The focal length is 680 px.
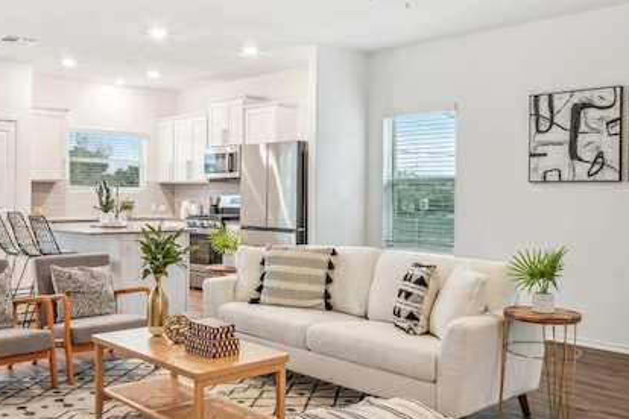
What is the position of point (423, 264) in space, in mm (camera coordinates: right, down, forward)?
(645, 330, 4100)

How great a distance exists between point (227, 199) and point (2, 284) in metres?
4.61

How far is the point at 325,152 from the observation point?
6991mm

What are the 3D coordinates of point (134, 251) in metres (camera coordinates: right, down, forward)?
(-1.58, 0.37, 5.87)

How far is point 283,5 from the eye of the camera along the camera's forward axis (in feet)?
18.0

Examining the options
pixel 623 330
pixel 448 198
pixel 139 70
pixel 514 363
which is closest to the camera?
pixel 514 363

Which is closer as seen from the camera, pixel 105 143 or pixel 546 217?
pixel 546 217

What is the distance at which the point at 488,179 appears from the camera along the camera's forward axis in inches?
253

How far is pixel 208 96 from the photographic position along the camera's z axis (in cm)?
934

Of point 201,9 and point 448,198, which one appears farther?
point 448,198

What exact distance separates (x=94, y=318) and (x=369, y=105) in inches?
155

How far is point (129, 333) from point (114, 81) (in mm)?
5871

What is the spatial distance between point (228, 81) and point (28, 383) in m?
5.51

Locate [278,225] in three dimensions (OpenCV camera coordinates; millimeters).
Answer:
(-383, 168, 7180)

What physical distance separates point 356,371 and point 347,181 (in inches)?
140

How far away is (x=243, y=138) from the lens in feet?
27.1

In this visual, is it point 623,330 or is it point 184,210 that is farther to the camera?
point 184,210

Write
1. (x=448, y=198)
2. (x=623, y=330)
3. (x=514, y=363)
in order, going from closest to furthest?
(x=514, y=363) < (x=623, y=330) < (x=448, y=198)

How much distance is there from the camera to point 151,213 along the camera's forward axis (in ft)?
31.8

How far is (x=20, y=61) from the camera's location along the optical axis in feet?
25.0

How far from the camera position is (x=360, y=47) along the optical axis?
7.08m

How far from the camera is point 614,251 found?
5.65 metres

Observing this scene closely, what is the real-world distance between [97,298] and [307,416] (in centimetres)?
246
